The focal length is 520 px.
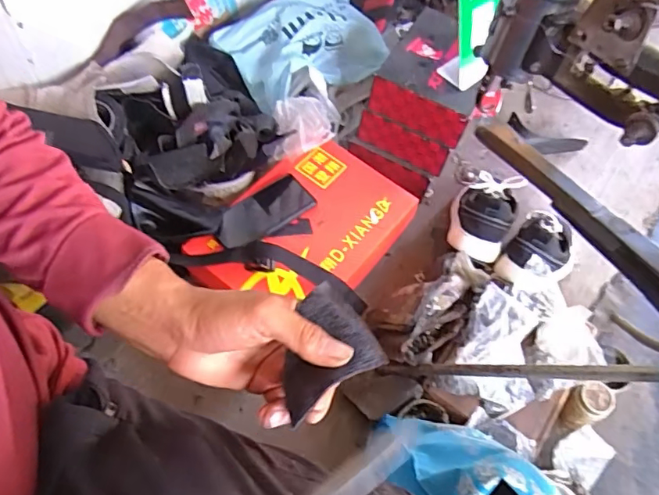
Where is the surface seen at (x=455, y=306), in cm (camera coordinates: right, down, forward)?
(18.2, 8.5, 74.3)

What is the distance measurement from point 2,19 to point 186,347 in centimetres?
55.1

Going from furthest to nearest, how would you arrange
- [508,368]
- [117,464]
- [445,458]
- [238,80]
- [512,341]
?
[238,80] > [512,341] > [508,368] > [445,458] > [117,464]

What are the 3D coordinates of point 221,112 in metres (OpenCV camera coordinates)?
(-0.168, -0.212, 0.811)

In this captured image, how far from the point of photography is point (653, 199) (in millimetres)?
967

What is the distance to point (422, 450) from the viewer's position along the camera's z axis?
0.54 metres

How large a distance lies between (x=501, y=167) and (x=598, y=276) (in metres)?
0.27

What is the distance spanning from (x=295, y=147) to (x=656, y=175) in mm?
708

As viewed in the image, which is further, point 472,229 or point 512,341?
point 472,229

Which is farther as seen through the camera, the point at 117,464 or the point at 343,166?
the point at 343,166

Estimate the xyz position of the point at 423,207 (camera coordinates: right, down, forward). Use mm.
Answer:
(173, -74, 947)

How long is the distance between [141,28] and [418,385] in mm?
682

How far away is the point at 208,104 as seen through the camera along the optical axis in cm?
79.9

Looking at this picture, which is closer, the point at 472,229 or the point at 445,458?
the point at 445,458

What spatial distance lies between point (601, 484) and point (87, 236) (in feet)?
2.46

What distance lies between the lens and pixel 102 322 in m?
0.37

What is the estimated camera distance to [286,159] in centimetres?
81.6

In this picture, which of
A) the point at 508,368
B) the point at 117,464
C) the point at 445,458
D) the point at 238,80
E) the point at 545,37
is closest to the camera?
the point at 117,464

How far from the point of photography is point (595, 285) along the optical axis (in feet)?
2.93

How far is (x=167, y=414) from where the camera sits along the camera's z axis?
1.323 ft

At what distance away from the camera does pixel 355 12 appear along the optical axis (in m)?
0.96

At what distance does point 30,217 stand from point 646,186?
1.02 meters

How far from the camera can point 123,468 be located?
0.34 metres
